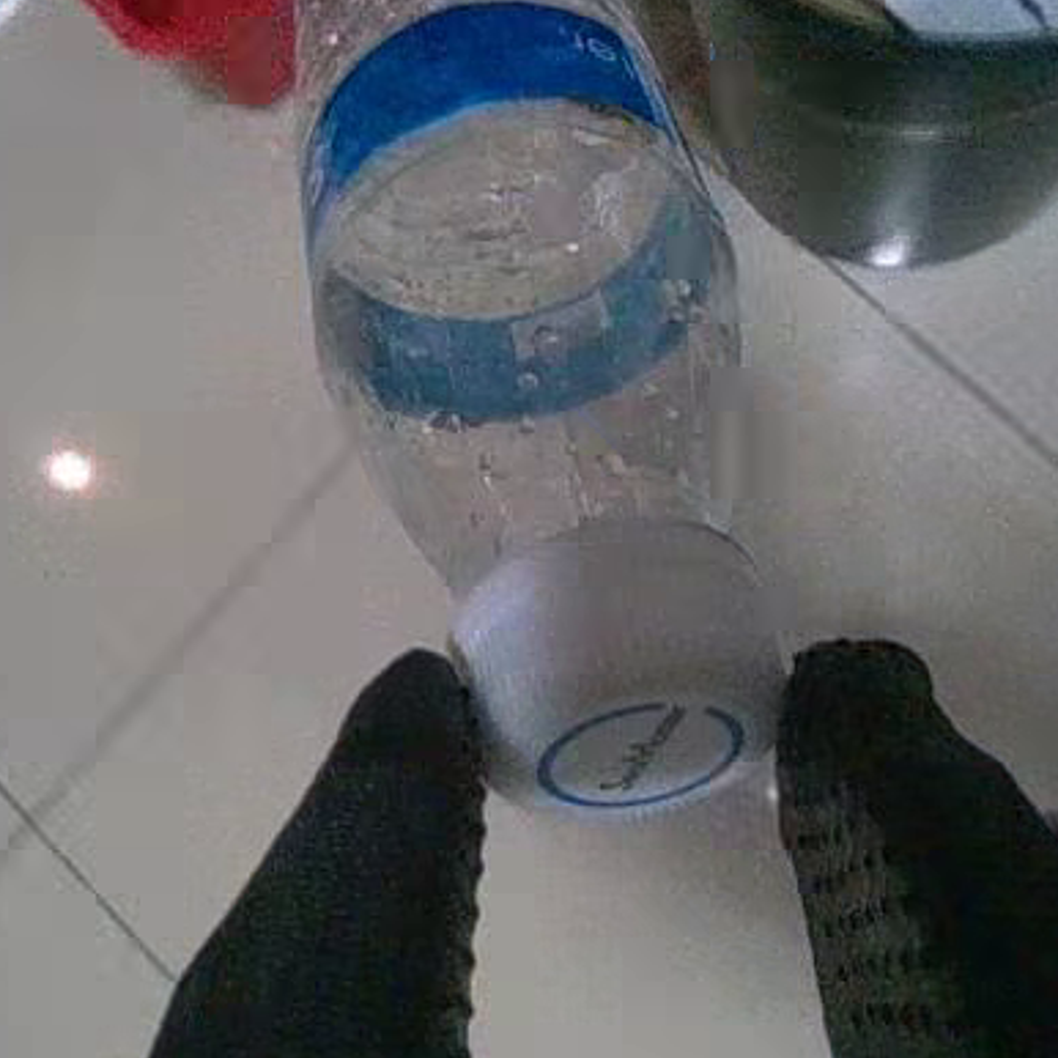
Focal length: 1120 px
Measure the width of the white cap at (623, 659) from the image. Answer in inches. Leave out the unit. 1.1
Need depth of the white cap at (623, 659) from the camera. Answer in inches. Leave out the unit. 3.7
